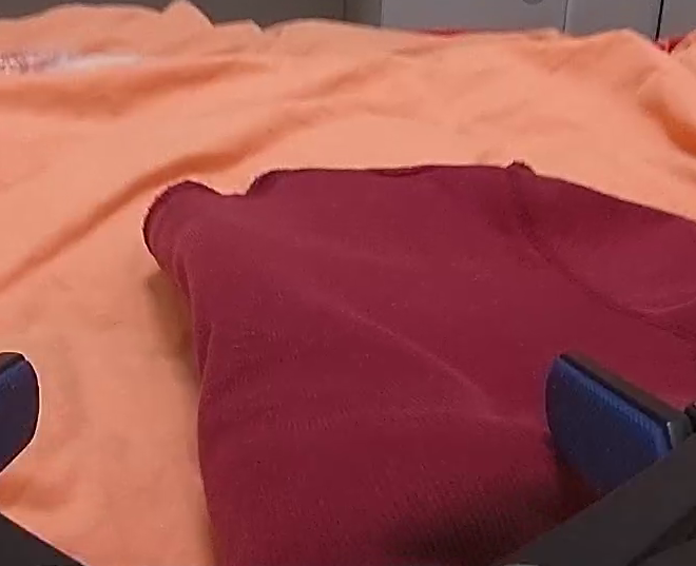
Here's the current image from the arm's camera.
### What's the depth to the spot at (x=236, y=34)?
a: 296 millimeters b: 2250 millimeters c: 1145 millimeters d: 582 millimeters
c

### Which of the two, the spot at (x=693, y=187) or the spot at (x=97, y=317), is further from the camera?
a: the spot at (x=693, y=187) b: the spot at (x=97, y=317)
a

### Calculate the distance from the spot at (x=170, y=463) to the spot at (x=97, y=317).
a: 97 millimeters b: 67 millimeters
a

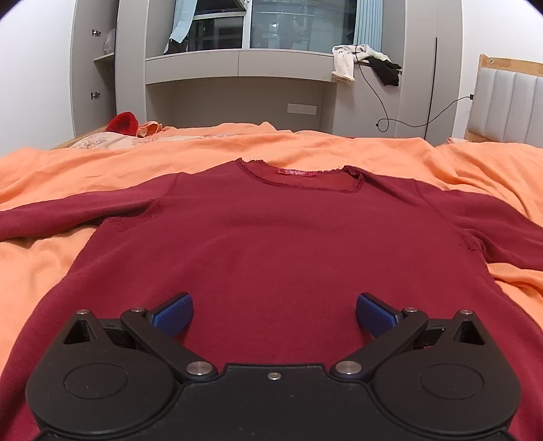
### What's the depth to the spot at (x=274, y=206)?
a: 164 millimeters b: 282 millimeters
b

### Which of the two, the spot at (x=299, y=232) or the spot at (x=217, y=82), is further from the camera?
a: the spot at (x=217, y=82) b: the spot at (x=299, y=232)
a

### Calculate the distance from the spot at (x=340, y=154) to the spot at (x=226, y=146).
a: 346 millimeters b: 239 millimeters
b

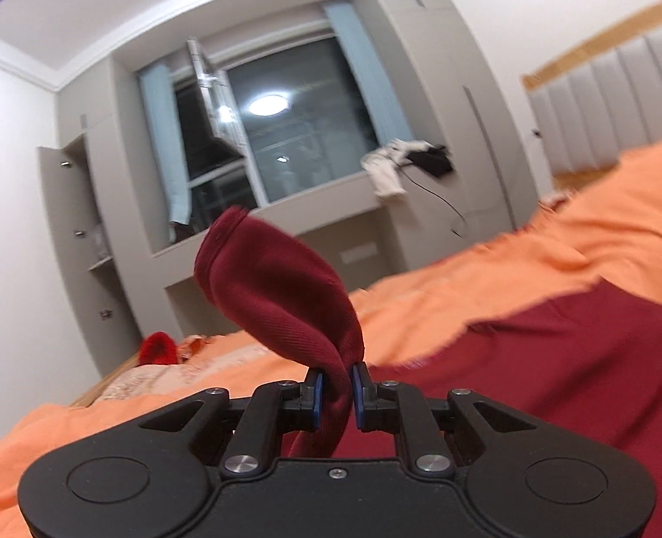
### What's the depth to the spot at (x=448, y=52)?
a: 1654 millimeters b: 772 millimeters
a

### Which of the two, the spot at (x=216, y=149) or the spot at (x=153, y=418), is further from the camera?
a: the spot at (x=153, y=418) b: the spot at (x=216, y=149)
b

### Calculate the distance from the spot at (x=153, y=418) to the spot at (x=502, y=161).
a: 2116 millimeters b: 1148 millimeters
a

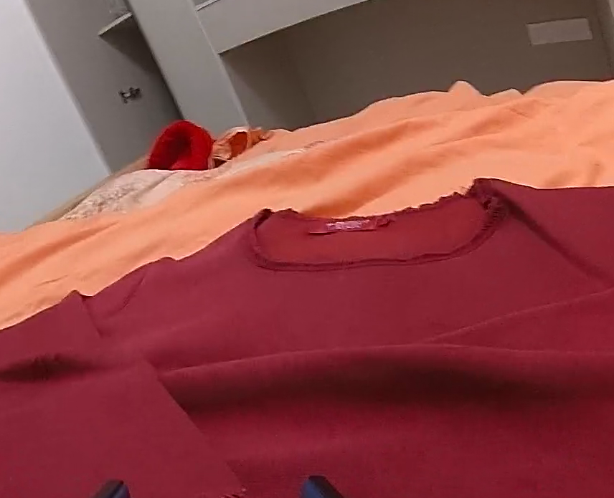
### What's the depth to the spot at (x=309, y=186)?
a: 178 millimeters b: 302 millimeters c: 512 millimeters d: 867 millimeters
c

### Which of the two, the spot at (x=285, y=74) or the spot at (x=37, y=76), is further from the camera?
a: the spot at (x=37, y=76) b: the spot at (x=285, y=74)
b

### Calculate the distance from the spot at (x=309, y=186) to the spot at (x=171, y=18).
a: 1682 millimeters b: 3171 millimeters
a

